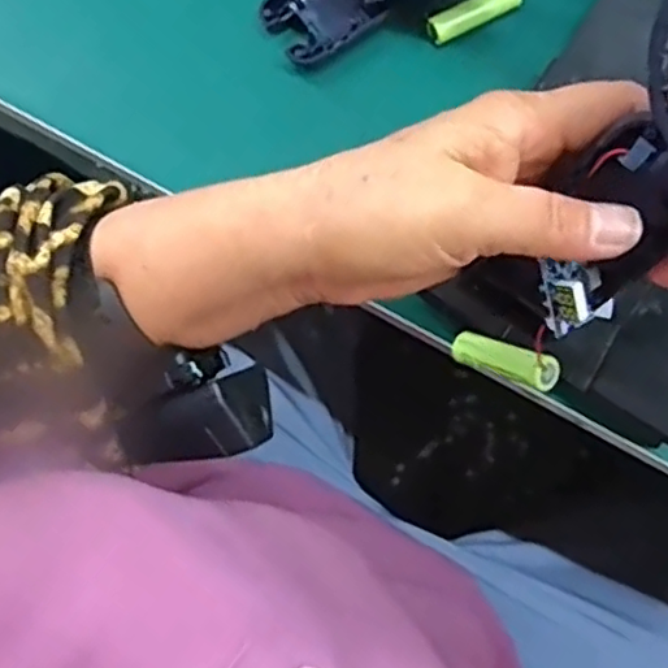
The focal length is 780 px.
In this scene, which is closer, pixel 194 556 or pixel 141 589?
pixel 141 589

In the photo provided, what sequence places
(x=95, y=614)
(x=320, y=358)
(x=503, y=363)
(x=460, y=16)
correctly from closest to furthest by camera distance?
1. (x=95, y=614)
2. (x=503, y=363)
3. (x=460, y=16)
4. (x=320, y=358)

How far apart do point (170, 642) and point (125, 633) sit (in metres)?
0.014

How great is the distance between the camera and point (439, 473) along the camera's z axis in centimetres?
110.0

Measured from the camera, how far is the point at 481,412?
1.096 meters

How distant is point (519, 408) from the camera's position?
1.090 meters

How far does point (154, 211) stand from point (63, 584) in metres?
0.118

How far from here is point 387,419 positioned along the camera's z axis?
1.107 meters

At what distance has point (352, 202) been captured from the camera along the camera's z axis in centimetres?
23.1

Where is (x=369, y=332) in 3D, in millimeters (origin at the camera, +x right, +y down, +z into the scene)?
(51, -4, 1091)

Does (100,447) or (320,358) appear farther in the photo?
(320,358)

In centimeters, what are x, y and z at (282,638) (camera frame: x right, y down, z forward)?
(-1.6, 9.7, 26.0)

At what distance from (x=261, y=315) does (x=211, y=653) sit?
10.8 centimetres

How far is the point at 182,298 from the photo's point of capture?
10.44 inches

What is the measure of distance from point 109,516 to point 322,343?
0.390m

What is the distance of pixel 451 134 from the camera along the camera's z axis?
0.230 m

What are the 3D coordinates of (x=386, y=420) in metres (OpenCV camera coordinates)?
(0.075, 0.119, 1.107)

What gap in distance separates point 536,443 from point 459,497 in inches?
5.05

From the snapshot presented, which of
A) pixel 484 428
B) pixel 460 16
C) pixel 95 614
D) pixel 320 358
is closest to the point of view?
pixel 95 614

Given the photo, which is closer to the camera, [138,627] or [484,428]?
[138,627]

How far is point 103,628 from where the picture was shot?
22.4 centimetres

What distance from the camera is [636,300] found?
1.132 feet

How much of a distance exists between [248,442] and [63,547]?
8.3 centimetres
